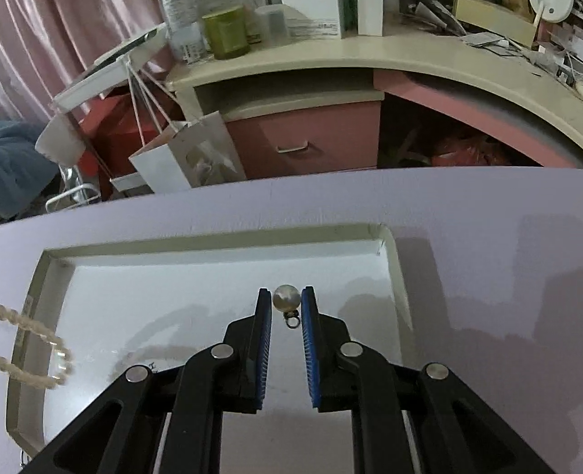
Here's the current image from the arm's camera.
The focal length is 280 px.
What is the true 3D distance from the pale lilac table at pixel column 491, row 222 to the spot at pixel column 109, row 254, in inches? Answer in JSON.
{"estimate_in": 11.7}
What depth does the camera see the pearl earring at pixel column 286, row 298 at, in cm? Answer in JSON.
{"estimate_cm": 12.6}
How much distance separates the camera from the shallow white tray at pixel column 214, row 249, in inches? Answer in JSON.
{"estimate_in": 7.1}
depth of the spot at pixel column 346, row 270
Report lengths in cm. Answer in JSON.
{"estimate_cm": 16.6}
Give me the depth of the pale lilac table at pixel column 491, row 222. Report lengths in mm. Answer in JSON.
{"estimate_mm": 169}
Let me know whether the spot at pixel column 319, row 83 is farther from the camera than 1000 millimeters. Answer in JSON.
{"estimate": false}
